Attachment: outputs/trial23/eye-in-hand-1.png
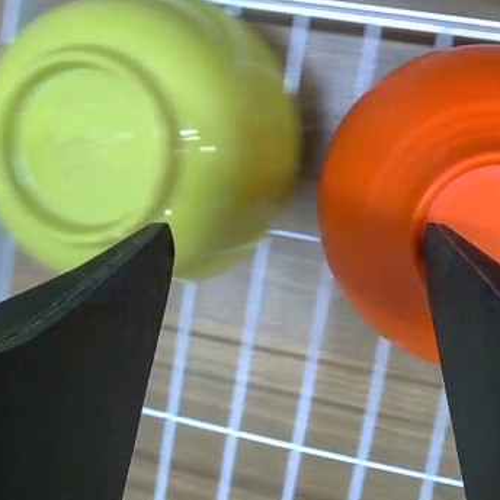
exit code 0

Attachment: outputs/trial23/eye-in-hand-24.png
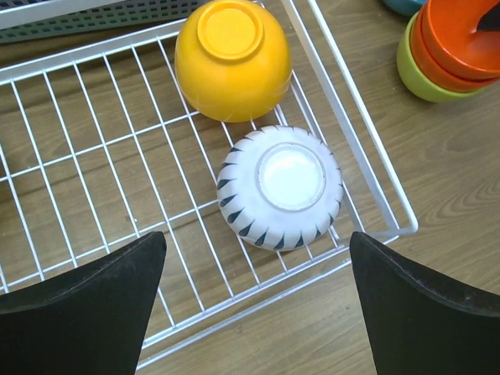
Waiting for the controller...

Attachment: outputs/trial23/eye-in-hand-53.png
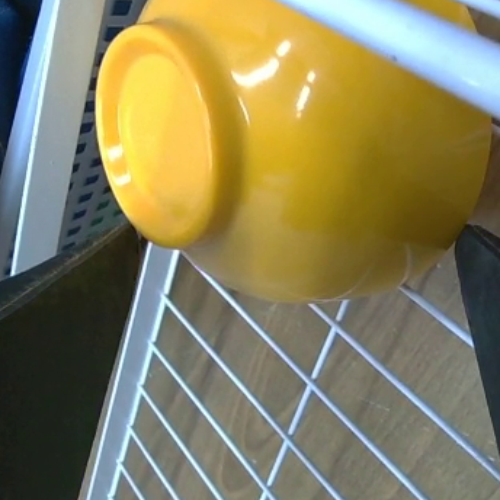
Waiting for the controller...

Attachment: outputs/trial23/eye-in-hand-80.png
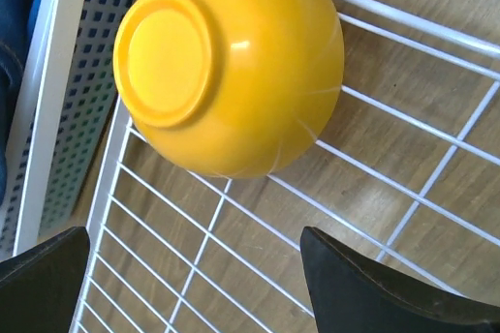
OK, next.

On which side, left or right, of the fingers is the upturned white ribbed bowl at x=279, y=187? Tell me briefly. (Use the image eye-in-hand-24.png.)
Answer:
Right, no doubt.
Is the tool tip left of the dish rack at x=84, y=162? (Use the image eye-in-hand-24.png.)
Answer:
No.
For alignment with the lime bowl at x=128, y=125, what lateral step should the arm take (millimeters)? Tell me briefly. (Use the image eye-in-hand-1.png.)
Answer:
Should be 50mm left.
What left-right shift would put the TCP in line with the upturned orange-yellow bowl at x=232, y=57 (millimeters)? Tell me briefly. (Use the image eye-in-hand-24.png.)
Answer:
Just about 23mm left.
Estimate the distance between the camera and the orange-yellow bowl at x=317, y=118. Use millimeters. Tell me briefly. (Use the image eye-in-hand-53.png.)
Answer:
117mm.
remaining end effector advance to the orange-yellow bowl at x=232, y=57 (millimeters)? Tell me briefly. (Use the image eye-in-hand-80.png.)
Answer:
44mm more.
